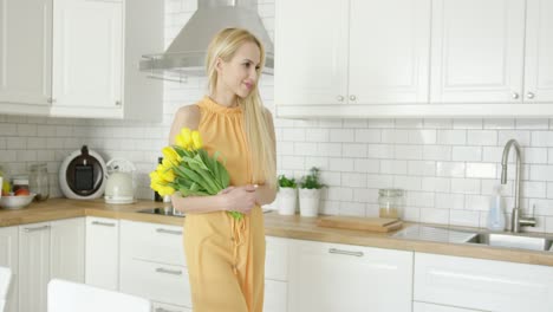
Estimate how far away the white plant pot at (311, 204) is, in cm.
348.6
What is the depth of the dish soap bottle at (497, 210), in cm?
309.0
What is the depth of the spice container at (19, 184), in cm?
377.5
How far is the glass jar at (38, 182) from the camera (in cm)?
401.2
